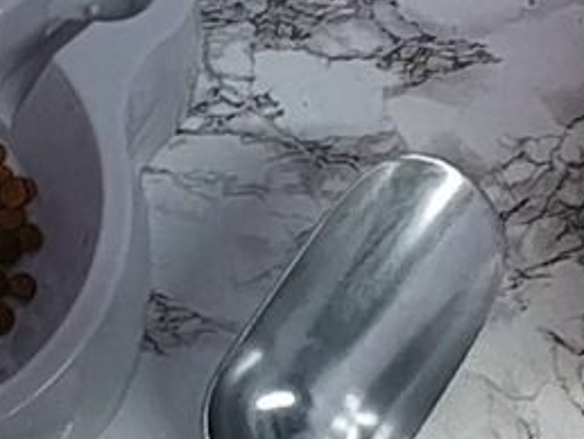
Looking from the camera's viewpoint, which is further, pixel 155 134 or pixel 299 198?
pixel 299 198

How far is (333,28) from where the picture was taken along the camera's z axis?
0.317m

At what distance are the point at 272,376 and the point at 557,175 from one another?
187 mm

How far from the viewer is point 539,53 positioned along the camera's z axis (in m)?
0.363

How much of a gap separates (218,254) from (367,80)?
0.105 m

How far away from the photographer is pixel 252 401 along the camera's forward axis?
0.210 meters

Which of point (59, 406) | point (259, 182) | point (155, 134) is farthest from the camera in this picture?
point (259, 182)

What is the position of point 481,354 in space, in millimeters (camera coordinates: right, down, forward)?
(71, 51, 280)

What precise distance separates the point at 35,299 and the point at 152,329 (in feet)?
0.133

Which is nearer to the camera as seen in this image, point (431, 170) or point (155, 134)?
point (431, 170)

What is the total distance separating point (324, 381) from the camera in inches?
8.45

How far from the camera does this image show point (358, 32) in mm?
322

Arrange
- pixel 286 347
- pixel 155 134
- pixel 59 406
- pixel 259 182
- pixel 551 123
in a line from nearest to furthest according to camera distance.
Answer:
pixel 59 406
pixel 286 347
pixel 155 134
pixel 259 182
pixel 551 123

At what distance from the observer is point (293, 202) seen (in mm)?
277

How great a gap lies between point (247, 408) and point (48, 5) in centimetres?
13.3

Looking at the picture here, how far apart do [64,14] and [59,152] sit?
0.146 feet

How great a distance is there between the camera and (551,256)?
31.2 centimetres

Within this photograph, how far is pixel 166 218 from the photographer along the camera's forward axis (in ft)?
0.844

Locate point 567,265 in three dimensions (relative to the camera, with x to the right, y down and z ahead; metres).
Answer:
(0.118, 0.020, 0.314)

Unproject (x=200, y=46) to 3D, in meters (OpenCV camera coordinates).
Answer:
(-0.035, -0.064, 0.279)

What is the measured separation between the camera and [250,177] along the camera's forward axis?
0.275m

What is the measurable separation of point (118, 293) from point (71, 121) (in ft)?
0.173

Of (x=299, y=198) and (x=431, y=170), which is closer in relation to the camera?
(x=431, y=170)
